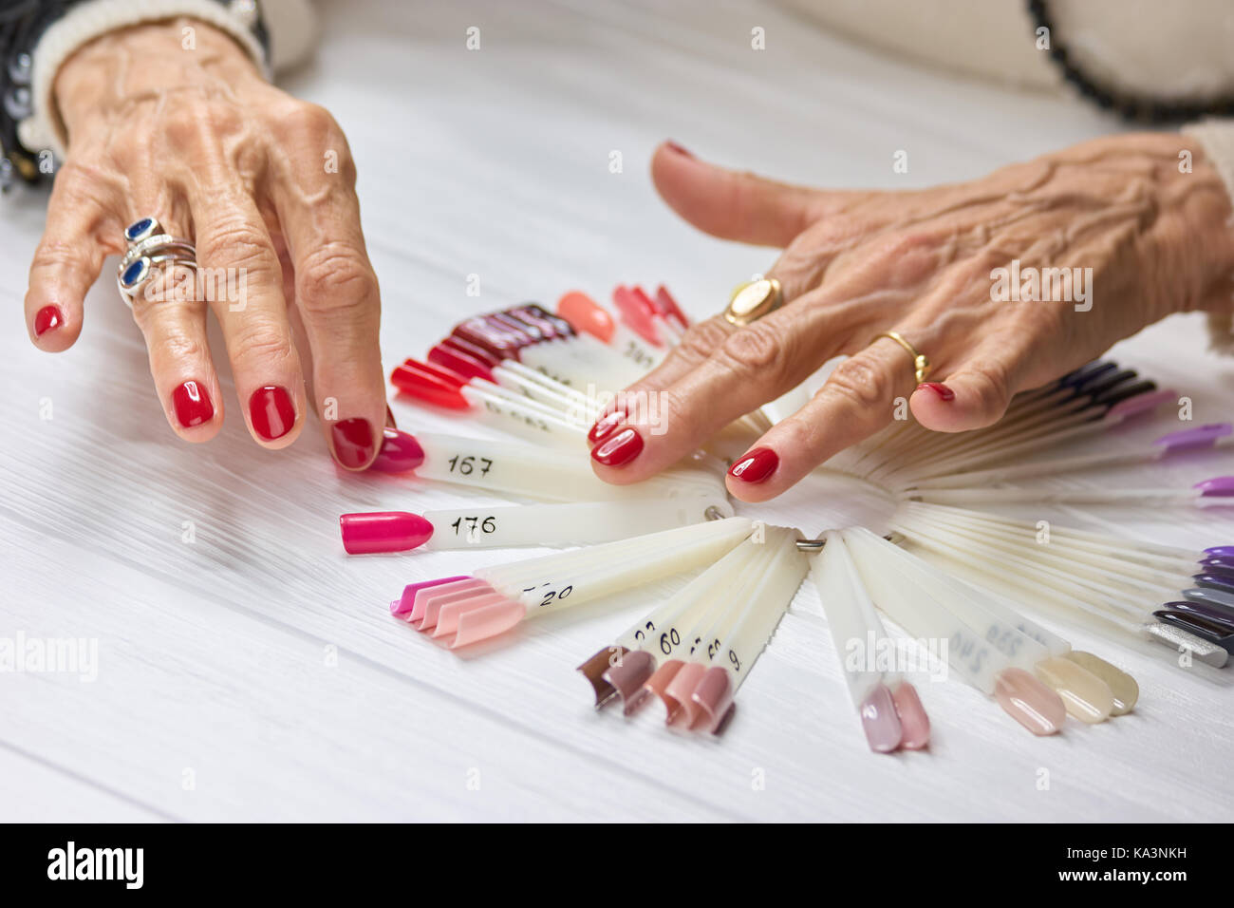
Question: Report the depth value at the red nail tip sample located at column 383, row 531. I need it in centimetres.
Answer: ~38.4 cm

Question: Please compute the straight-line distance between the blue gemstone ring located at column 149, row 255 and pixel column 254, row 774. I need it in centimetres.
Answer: ~13.3 cm

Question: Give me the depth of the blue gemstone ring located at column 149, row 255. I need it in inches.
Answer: ~15.8 in

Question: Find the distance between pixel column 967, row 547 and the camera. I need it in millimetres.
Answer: ~401 mm

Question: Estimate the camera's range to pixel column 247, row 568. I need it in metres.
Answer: ~0.377 m

